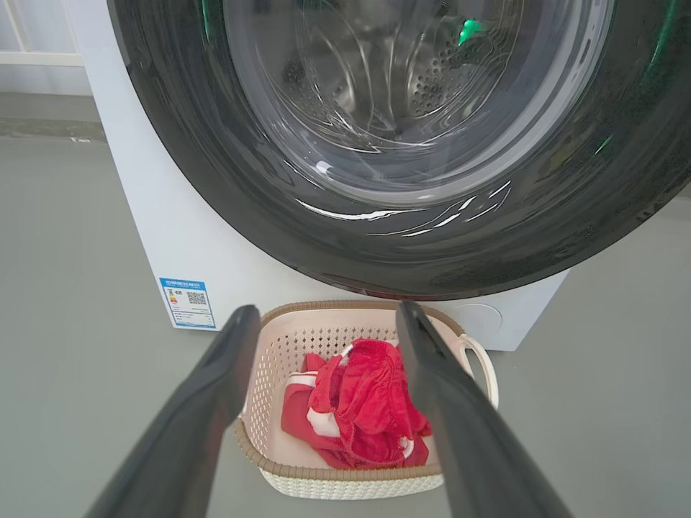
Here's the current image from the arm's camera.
**How much distance separates the camera from point (383, 361) (millimeters)?**
About 391 mm.

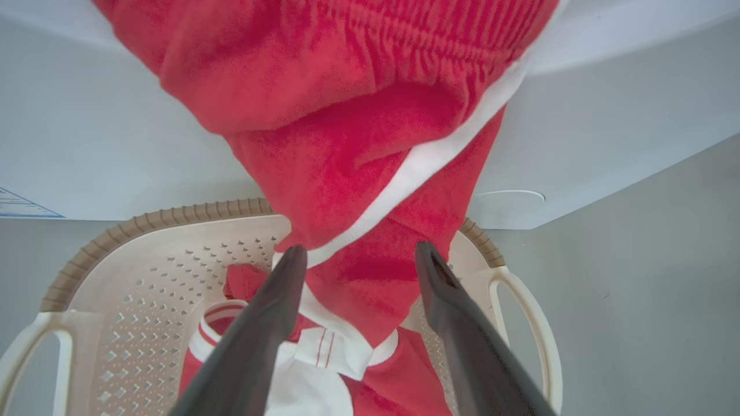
**How much distance separates the camera from point (652, 39) (millimeters)?**
About 112 mm.

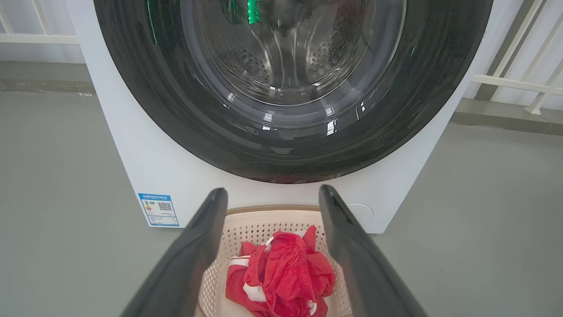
**How much distance separates the camera from point (69, 256) (millimeters)?**
About 494 mm.

